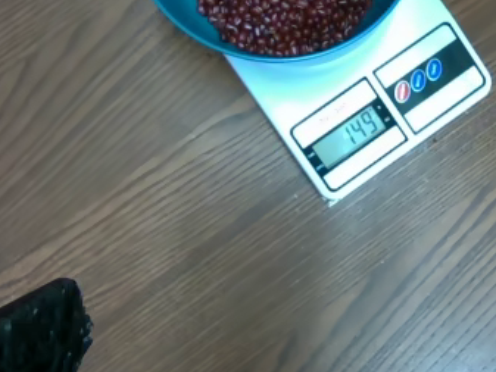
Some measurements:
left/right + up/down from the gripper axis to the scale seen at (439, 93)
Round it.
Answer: right 9 cm and down 5 cm
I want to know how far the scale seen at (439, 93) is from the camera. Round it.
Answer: 35 cm
